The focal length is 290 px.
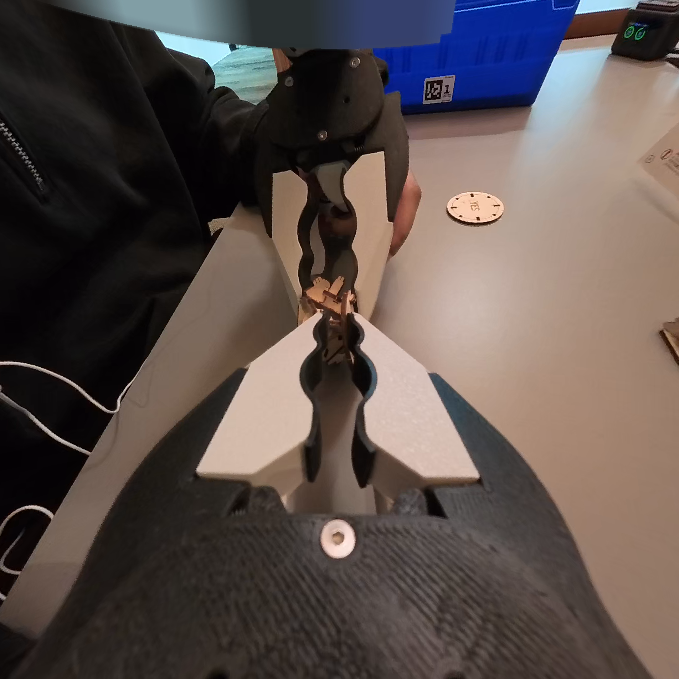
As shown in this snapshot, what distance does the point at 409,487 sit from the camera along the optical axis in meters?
0.066

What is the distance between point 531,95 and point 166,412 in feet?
1.881

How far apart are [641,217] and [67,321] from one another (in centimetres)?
46.8

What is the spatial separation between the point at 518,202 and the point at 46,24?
1.294 feet

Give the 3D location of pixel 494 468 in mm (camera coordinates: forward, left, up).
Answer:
(65, -35, -29)

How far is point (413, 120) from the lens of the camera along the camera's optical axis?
16.69 inches

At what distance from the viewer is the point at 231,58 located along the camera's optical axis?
12.276 ft

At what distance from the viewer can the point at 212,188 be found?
1.169ft

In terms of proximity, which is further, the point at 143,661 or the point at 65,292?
the point at 65,292

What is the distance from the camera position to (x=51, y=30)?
19.4cm

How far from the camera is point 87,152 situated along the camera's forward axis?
0.200m

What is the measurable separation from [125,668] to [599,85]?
2.260 ft

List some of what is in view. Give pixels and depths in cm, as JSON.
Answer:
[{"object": "round wooden disc", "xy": [475, 207], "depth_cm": 28.7}, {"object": "black jacket", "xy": [108, 183], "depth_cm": 21.5}, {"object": "blue bin", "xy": [479, 53], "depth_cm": 36.4}]

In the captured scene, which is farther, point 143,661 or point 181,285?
point 181,285

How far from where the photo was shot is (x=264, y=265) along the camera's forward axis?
0.280m

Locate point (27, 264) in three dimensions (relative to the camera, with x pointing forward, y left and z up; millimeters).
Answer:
(168, 183, 44)

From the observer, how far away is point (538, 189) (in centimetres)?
29.6

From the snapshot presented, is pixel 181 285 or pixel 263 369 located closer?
pixel 263 369
